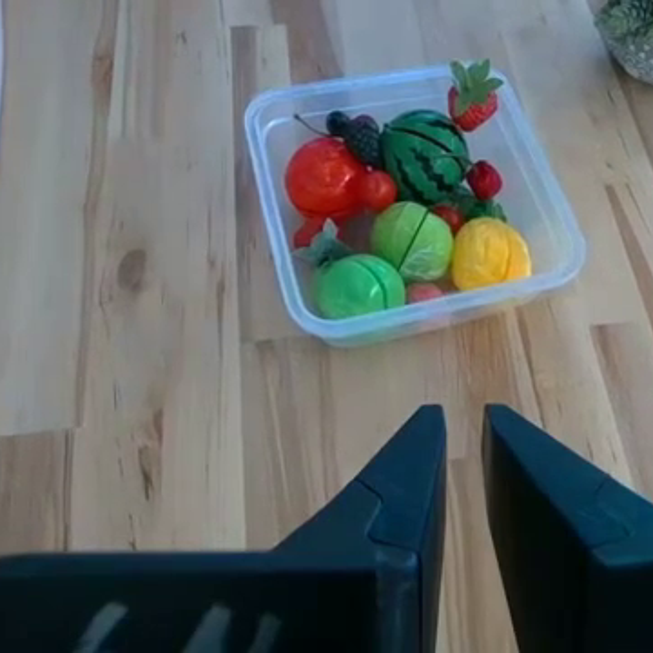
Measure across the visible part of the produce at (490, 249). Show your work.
Physical size ~ 4.7 cm
Opposite edges: (455, 258), (525, 242)
Apparent size = sqrt((525 - 455)**2 + (258 - 242)**2) = 72 px
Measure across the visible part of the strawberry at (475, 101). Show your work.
Physical size ~ 4.2 cm
Opposite edges: (475, 62), (475, 129)
Apparent size = 129 - 62 = 67 px
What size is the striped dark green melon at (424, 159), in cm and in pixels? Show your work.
Physical size ~ 6.2 cm
Opposite edges: (424, 111), (424, 204)
Apparent size = 204 - 111 = 93 px
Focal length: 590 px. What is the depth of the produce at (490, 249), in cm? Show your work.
Depth = focal length * physical size / apparent size = 590 * 4.7 / 72 = 38.5 cm
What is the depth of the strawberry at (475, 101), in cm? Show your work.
Depth = focal length * physical size / apparent size = 590 * 4.2 / 67 = 37.0 cm
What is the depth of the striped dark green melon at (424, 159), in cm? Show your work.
Depth = focal length * physical size / apparent size = 590 * 6.2 / 93 = 39.3 cm
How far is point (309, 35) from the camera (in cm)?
51.5
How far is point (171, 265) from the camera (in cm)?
40.1
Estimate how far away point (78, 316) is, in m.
0.378
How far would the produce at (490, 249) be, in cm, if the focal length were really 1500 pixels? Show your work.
Depth = focal length * physical size / apparent size = 1500 * 4.7 / 72 = 97.9 cm
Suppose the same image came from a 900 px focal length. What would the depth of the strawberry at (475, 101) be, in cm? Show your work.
Depth = focal length * physical size / apparent size = 900 * 4.2 / 67 = 56.4 cm
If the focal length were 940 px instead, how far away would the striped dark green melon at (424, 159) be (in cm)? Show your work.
Depth = focal length * physical size / apparent size = 940 * 6.2 / 93 = 62.7 cm
